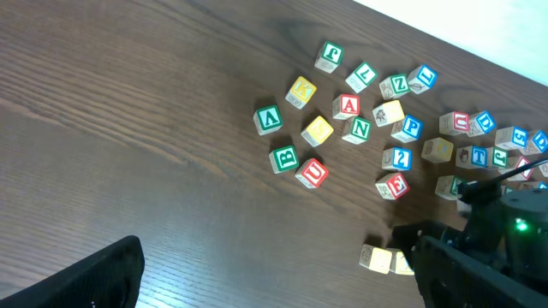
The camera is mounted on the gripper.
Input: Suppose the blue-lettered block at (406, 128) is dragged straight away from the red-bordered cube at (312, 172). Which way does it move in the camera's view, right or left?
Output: right
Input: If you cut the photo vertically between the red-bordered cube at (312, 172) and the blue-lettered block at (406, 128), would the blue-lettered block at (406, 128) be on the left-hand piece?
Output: no
